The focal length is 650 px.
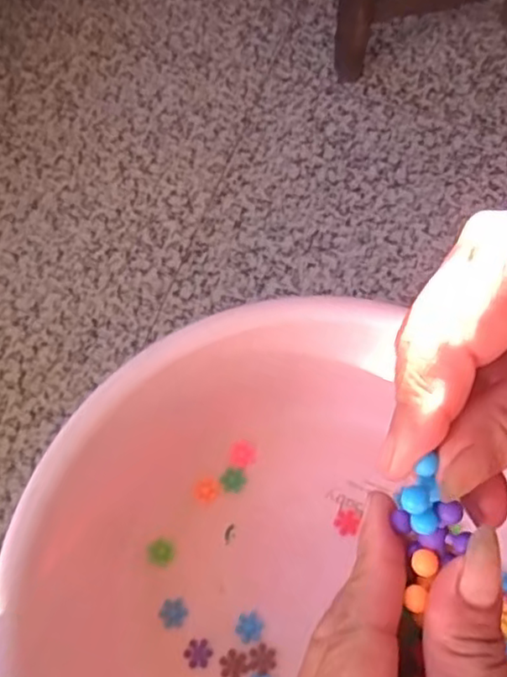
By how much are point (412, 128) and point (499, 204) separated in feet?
0.51

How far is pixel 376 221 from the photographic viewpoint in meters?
0.80

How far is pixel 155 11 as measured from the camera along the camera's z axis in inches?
38.08

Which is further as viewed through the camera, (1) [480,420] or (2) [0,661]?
(2) [0,661]

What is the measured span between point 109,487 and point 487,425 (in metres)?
0.53

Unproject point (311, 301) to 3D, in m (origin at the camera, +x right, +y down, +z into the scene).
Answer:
(0.052, -0.032, 0.573)

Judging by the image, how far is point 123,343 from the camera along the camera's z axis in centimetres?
75.1

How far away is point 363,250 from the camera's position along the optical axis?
78.4cm

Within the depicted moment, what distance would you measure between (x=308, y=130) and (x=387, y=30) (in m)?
0.22

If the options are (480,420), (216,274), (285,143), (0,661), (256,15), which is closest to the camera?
(480,420)

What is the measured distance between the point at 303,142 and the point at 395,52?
21.3cm

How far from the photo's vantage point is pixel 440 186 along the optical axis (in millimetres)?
822

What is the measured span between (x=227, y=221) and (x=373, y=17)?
328 millimetres

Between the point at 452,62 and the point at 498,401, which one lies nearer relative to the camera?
the point at 498,401

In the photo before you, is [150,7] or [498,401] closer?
[498,401]

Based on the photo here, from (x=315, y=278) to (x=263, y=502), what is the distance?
0.27 meters

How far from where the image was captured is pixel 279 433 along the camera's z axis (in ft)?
2.21

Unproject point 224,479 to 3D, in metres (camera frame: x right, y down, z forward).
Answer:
(-0.029, 0.145, 0.675)

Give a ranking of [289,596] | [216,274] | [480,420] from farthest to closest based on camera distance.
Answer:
[216,274]
[289,596]
[480,420]

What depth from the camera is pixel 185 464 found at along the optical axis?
669mm

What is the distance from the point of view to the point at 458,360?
170mm

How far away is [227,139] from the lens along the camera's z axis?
2.841ft

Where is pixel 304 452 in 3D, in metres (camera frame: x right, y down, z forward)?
(0.053, 0.117, 0.673)
